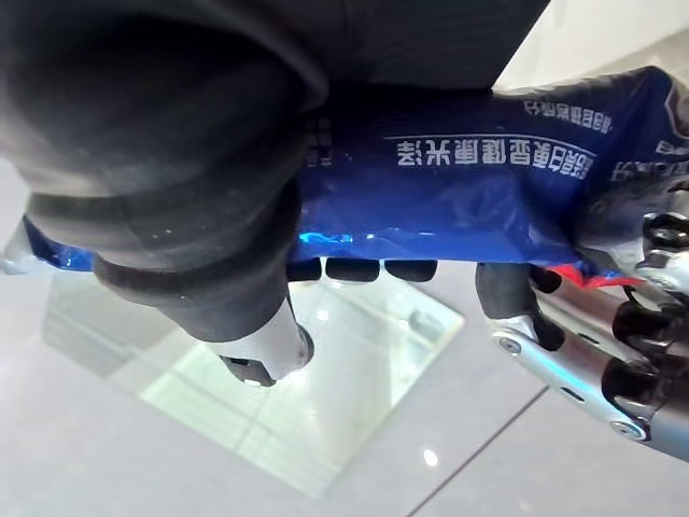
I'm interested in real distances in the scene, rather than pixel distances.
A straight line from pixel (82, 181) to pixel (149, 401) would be 36.2 inches long.
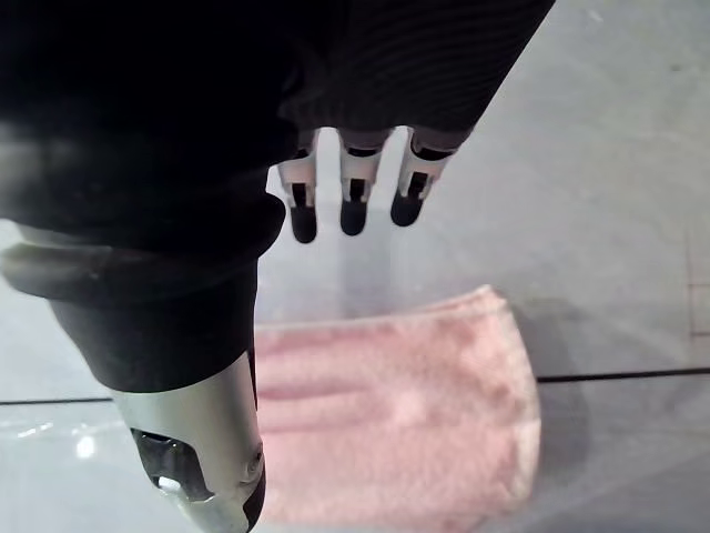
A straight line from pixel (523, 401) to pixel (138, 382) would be 14.1 inches long.
